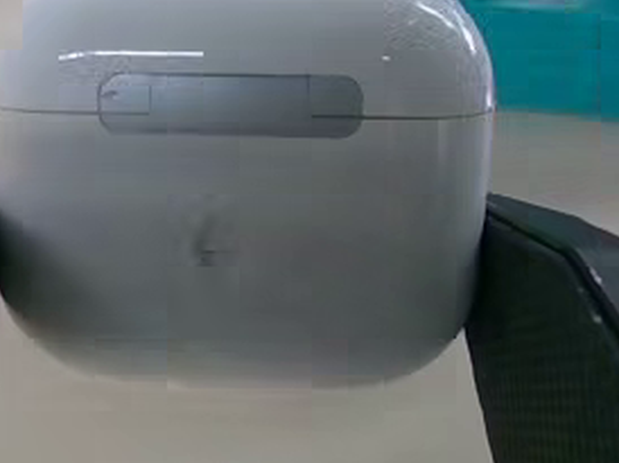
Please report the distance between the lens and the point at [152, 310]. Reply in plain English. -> 0.092m from the camera.
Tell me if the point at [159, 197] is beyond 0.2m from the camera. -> no
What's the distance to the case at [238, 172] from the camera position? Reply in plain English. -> About 0.089m from the camera.
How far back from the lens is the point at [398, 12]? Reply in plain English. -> The depth is 0.087m.
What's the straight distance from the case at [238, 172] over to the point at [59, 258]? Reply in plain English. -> 0.021m or so.
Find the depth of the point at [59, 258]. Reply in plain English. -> That's 0.091m.
